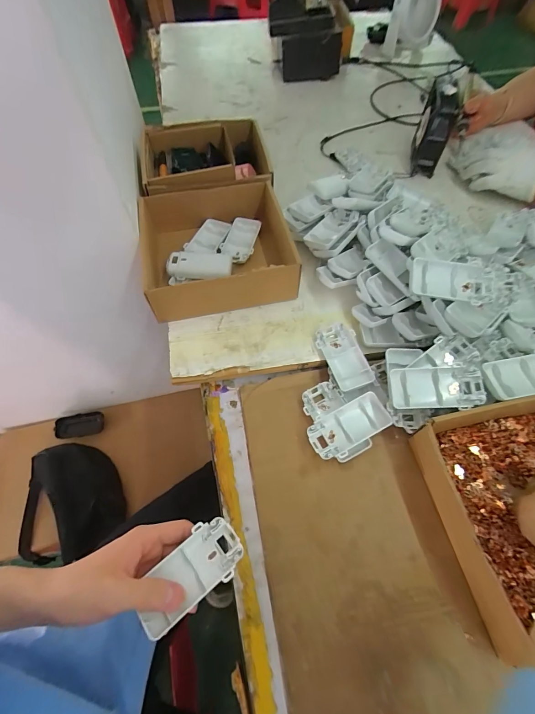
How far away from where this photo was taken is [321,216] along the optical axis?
1.685 ft

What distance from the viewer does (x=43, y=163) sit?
326 mm

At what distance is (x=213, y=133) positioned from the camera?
598 mm

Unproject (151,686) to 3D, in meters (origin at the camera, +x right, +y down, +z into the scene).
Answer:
(-0.144, 0.409, 0.419)

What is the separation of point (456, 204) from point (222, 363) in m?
0.527

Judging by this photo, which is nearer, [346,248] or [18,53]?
[18,53]

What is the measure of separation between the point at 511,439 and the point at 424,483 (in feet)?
0.361

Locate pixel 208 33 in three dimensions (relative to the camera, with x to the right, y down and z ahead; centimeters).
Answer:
(-15.8, -86.1, 90.0)

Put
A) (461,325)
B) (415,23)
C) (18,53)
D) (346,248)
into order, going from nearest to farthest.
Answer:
1. (18,53)
2. (461,325)
3. (346,248)
4. (415,23)

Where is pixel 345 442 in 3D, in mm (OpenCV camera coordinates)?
(91, 99, 393)

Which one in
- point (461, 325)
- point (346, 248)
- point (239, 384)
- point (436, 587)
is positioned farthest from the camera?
point (346, 248)

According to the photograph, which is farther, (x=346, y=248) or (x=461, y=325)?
(x=346, y=248)

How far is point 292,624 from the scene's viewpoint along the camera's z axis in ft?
1.056

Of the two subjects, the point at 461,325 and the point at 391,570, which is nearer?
the point at 391,570

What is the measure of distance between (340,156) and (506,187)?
0.960 ft

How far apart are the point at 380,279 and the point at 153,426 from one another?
64.6 cm

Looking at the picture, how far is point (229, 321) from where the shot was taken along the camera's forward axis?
47.6 centimetres

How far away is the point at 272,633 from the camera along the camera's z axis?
31.9 centimetres

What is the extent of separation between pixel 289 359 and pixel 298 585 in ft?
0.813

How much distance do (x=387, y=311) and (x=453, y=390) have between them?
128mm

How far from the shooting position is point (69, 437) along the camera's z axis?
79.5 cm

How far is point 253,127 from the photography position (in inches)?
24.05

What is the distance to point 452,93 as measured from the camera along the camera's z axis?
56.7 cm
